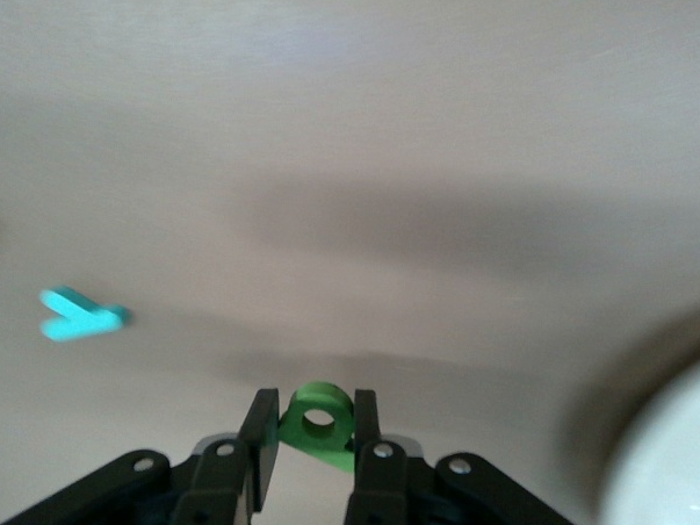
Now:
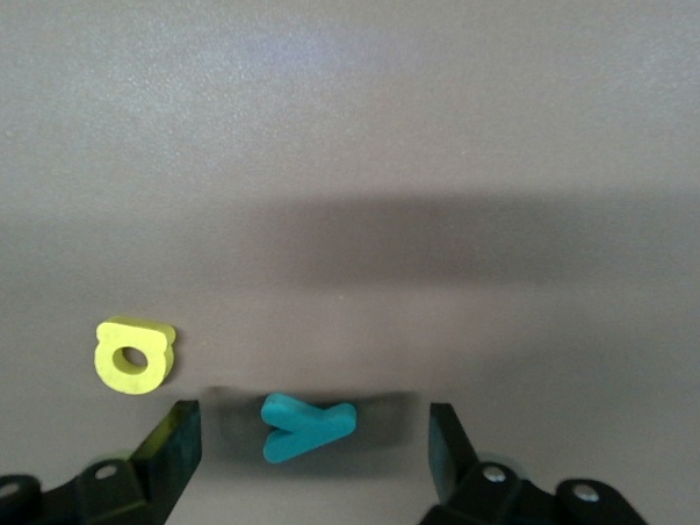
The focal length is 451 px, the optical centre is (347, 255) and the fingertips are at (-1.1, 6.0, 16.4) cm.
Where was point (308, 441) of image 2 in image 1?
[78, 327]
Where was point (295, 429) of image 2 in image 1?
[69, 315]
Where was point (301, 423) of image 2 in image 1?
[75, 312]
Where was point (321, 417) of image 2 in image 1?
[92, 311]
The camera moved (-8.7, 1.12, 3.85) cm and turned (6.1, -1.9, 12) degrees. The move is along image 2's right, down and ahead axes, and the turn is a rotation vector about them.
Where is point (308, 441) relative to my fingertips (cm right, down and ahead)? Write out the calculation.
In image 1: (78, 327)
Lens distortion: small
With the camera's turn undone = (78, 327) rotated by (-6.1, 1.9, -12) degrees = (116, 429)
Shift in x = 116 - 308 = -192 px
Pixels from centre = 116 - 347 = -231 px
Depth = (focal length * move right - pixels from centre * move ahead) / shift = (451 * (-8.7) - (-231) * 3.85) / (-192) = (-3923.7 - (-889.35)) / (-192) = -3034.35 / (-192) = 15.8 cm
Right of the camera = (x - centre x) * depth / focal length = (308 - 347) * 15.8 / 451 = -1.4 cm
Down from the camera = (y - centre y) * depth / focal length = (441 - 255) * 15.8 / 451 = 6.5 cm
From the fingertips = (right, down, depth) - fingertips = (-1.4, 6.5, 15.8) - (-1.1, 6.0, 16.4) = (-0.3, 0.5, -0.6) cm
Is that point where the fingertips would close? yes
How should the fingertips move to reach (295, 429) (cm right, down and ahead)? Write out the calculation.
In image 1: (69, 315)
Lens distortion: small
With the camera's turn undone = (69, 315) rotated by (-6.1, 1.9, -12) degrees = (106, 419)
Shift in x = 106 - 295 = -189 px
Pixels from centre = 106 - 347 = -241 px
Depth = (focal length * move right - pixels from centre * move ahead) / shift = (451 * (-8.7) - (-241) * 3.85) / (-189) = (-3923.7 - (-927.85)) / (-189) = -2995.85 / (-189) = 15.9 cm
Right of the camera = (x - centre x) * depth / focal length = (295 - 347) * 15.9 / 451 = -1.8 cm
Down from the camera = (y - centre y) * depth / focal length = (429 - 255) * 15.9 / 451 = 6.1 cm
From the fingertips = (right, down, depth) - fingertips = (-1.8, 6.1, 15.9) - (-1.1, 6.0, 16.4) = (-0.7, 0.1, -0.5) cm
Is that point where the fingertips would close? yes
